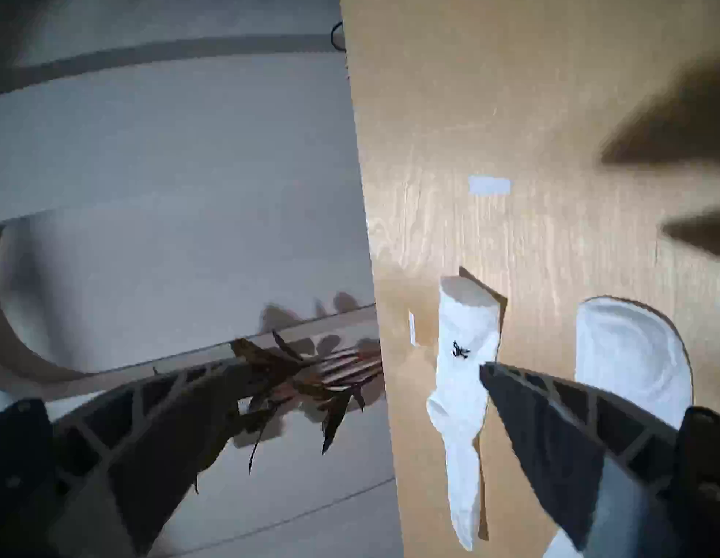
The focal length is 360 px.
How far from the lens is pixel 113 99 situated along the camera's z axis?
1.218 meters

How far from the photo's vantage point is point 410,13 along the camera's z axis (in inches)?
11.27

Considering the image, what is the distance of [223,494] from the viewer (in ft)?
6.331

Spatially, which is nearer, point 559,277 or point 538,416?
point 538,416

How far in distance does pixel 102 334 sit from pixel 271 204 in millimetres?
1009

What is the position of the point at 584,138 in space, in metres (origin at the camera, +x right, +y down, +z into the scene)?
(0.124, -0.077, 0.178)

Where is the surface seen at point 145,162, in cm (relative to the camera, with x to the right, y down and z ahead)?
(-84.9, -45.6, 131.7)

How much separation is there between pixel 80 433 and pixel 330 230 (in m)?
1.817

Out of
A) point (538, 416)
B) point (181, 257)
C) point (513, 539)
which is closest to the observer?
point (538, 416)

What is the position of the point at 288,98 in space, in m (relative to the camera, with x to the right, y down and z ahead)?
(-0.309, -0.771, 1.463)

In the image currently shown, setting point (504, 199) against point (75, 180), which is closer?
point (504, 199)

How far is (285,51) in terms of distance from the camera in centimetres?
157.1

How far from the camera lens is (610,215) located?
17.6cm

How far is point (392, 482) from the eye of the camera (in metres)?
2.358

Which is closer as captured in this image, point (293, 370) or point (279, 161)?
point (279, 161)

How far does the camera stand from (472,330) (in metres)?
0.290

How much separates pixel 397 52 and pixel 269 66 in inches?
52.77

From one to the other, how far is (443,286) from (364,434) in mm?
2114

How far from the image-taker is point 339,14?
161.5 cm

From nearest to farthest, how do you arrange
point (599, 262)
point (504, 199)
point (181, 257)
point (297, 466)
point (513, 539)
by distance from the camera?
point (599, 262), point (504, 199), point (513, 539), point (181, 257), point (297, 466)

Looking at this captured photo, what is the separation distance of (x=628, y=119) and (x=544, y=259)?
0.325 ft

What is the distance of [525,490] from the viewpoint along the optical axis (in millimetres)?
292

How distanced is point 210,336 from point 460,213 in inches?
67.26
